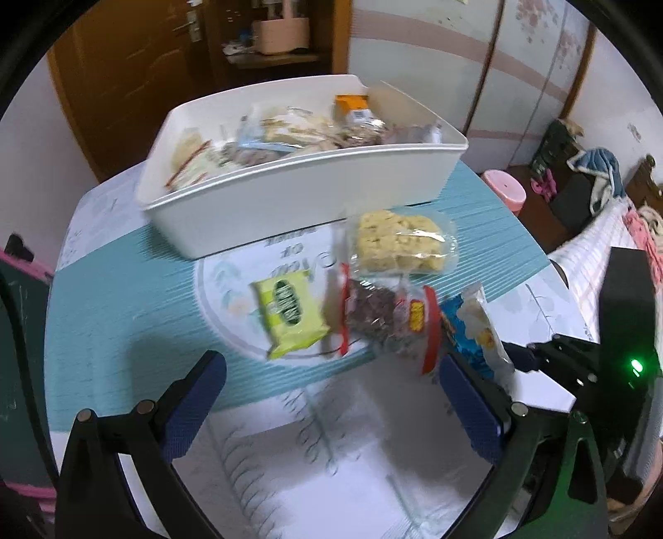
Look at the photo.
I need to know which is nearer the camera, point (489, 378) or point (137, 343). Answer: point (489, 378)
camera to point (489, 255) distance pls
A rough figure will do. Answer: 0.24 metres
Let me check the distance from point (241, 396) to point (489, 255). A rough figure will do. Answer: 0.28 metres
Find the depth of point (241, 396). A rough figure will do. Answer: 0.17 metres
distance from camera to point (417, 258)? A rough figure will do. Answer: 0.20 metres
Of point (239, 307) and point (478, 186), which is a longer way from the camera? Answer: point (478, 186)
